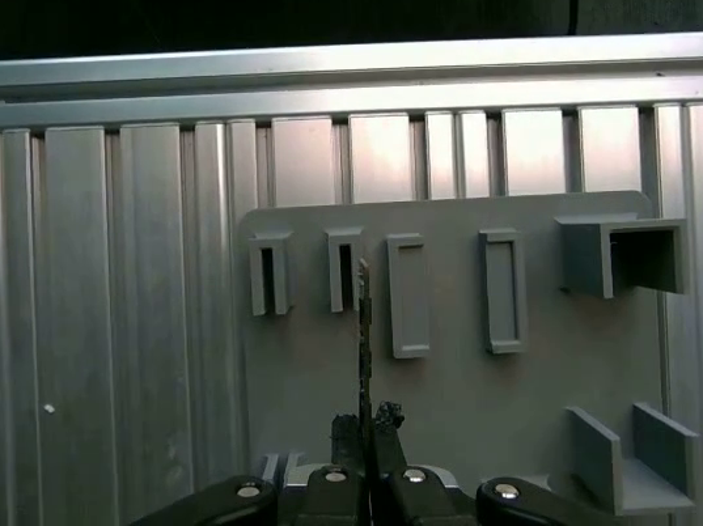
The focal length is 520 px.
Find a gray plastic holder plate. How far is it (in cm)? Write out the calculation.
Location: (485, 414)
Opposite edges: (245, 354), (658, 334)
Apparent span = sqrt((658 - 245)^2 + (354 - 334)^2) = 413 px
Physical span ≈ 20.8 cm
Distance = focal length * physical span / apparent span = 520 * 20.8 / 413 = 26.2 cm
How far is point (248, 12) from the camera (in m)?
1.077
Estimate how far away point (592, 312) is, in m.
0.258
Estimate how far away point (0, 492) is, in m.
0.267
